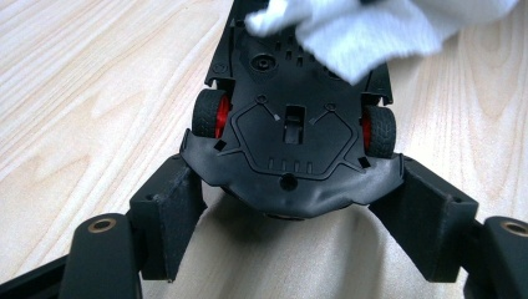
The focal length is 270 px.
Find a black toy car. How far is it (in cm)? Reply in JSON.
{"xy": [288, 142], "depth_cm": 7.8}
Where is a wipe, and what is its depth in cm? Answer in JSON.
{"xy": [354, 34], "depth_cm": 10.5}
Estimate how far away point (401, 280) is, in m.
0.096
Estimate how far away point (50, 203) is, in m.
0.113
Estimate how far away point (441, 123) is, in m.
0.129
